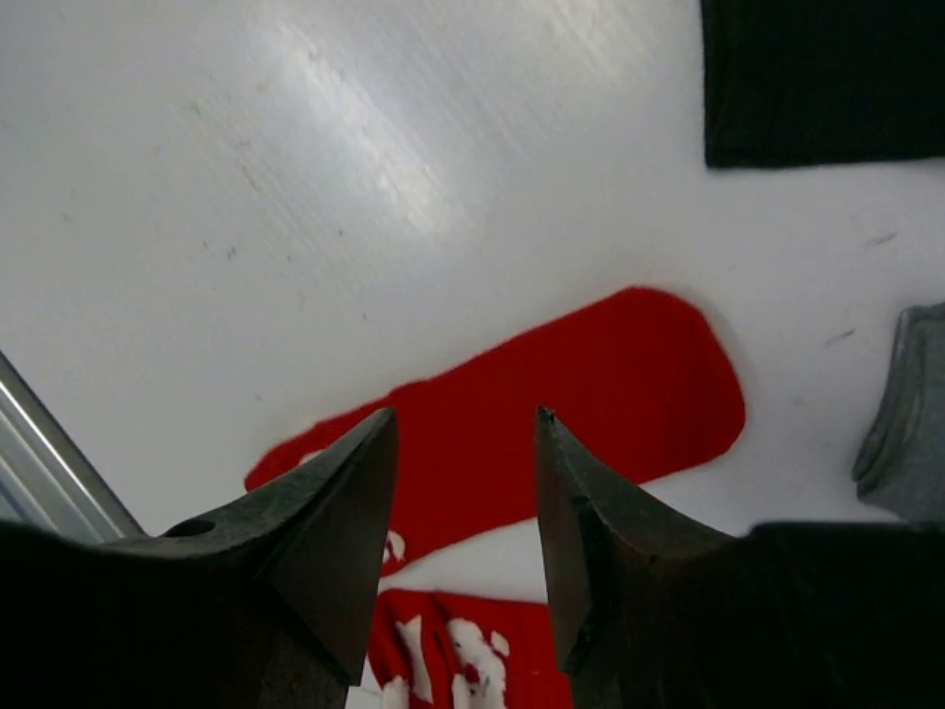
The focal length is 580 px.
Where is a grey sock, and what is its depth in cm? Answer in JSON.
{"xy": [904, 421], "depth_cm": 20.6}
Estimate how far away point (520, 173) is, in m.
0.235
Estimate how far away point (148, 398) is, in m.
0.328
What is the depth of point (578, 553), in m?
0.077
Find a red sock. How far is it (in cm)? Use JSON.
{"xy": [561, 399], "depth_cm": 24.5}
